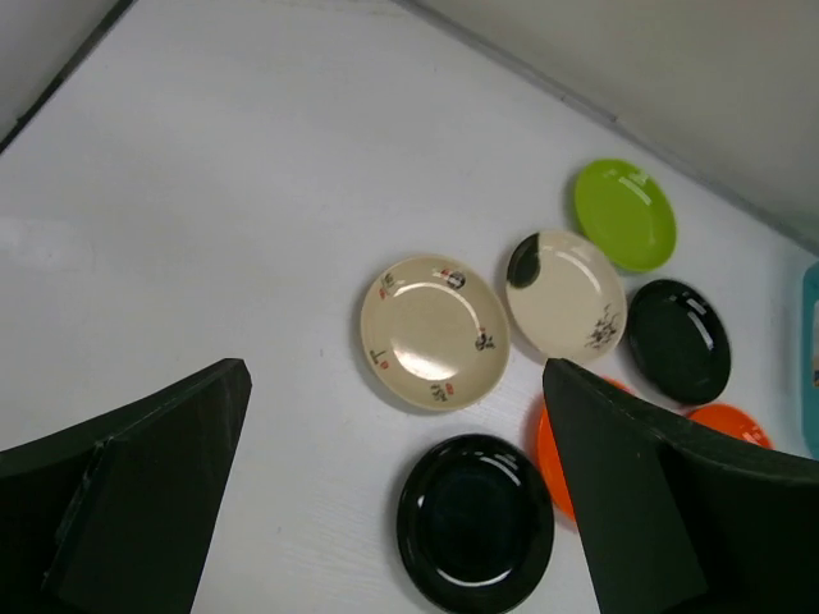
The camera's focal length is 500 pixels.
Operator: Would you mind estimating how wide the lime-green round glossy plate at (623, 210) is?
Robot: 14.8 cm
Operator: Give me the width of the dark plate at (675, 331), please.
Robot: 14.9 cm
Operator: Let me check the distance from the lime-green round glossy plate at (623, 210) to the cream plate at (564, 288).
Robot: 14.8 cm
